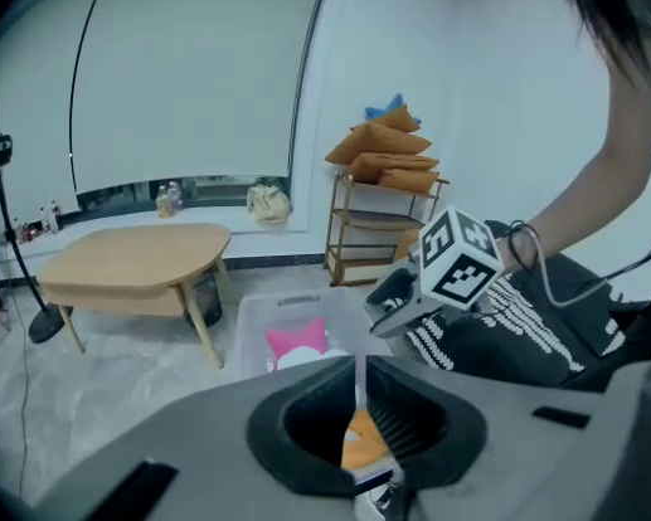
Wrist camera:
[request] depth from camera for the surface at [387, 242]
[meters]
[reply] 1.535 metres
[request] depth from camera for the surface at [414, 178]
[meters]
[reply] 0.987 metres
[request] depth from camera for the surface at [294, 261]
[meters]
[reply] 1.453 metres
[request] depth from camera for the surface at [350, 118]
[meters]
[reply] 1.049 metres
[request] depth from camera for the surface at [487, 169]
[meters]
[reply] 0.889 metres
